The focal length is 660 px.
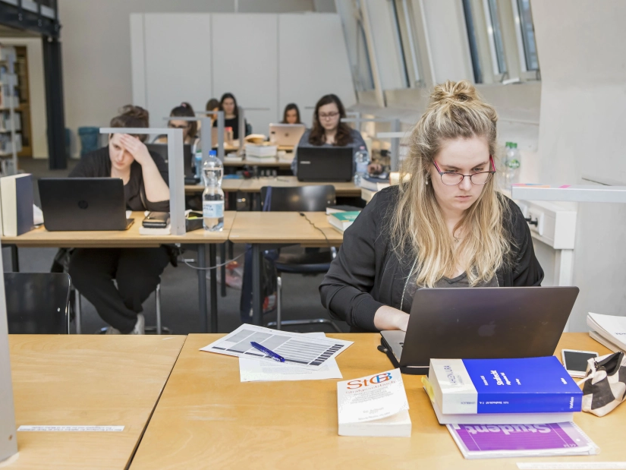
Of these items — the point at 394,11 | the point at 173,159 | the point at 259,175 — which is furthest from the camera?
the point at 394,11

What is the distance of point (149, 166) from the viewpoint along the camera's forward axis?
3.21 meters

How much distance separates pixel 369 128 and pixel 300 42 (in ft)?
7.62

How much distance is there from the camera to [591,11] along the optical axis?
90.1 inches

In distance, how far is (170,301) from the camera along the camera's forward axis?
4.15m

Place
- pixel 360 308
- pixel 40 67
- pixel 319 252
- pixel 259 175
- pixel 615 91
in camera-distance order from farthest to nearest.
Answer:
pixel 40 67 → pixel 259 175 → pixel 319 252 → pixel 615 91 → pixel 360 308

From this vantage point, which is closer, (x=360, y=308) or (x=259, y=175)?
(x=360, y=308)

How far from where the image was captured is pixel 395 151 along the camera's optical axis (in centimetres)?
424

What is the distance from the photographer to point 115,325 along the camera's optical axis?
9.89 feet

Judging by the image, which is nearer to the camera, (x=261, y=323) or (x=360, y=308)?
(x=360, y=308)

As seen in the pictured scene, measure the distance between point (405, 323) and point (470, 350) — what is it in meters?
0.32

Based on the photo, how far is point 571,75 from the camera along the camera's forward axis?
8.52 feet

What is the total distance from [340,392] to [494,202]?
765 millimetres

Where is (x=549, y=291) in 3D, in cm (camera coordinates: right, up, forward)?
(45, -11, 125)

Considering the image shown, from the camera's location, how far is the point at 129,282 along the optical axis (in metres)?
3.06

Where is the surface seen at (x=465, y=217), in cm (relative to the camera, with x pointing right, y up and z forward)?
(42, 5, 180)

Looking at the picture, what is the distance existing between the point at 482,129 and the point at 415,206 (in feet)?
0.87

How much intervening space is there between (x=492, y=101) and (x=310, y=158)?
1.33 meters

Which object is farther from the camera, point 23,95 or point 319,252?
point 23,95

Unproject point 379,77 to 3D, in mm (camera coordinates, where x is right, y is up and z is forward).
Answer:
(840, 1985, 8279)

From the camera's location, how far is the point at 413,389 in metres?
1.33

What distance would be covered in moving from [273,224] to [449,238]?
1536 mm

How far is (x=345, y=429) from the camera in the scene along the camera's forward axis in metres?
1.14
